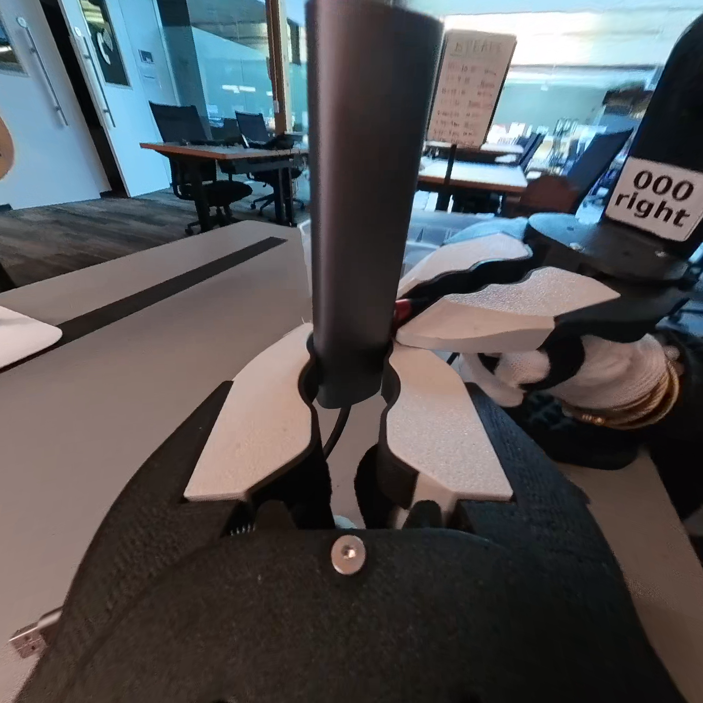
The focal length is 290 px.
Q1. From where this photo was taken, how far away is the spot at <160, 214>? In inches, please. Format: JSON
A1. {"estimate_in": 136.0}

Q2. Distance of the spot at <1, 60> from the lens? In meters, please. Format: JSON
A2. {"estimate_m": 2.867}

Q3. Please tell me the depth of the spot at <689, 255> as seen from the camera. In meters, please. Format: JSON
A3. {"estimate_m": 0.146}

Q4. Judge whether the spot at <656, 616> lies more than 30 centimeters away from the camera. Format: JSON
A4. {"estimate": false}

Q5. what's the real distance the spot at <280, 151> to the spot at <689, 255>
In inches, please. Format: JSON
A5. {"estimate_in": 110.2}

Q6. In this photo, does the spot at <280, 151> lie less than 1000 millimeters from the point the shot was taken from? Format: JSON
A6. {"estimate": false}

